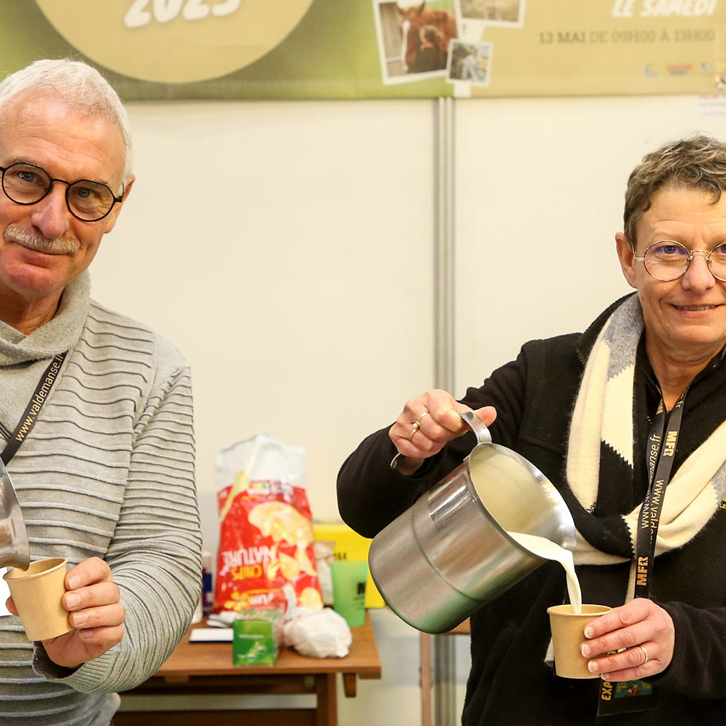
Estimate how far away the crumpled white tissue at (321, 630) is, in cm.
283.6
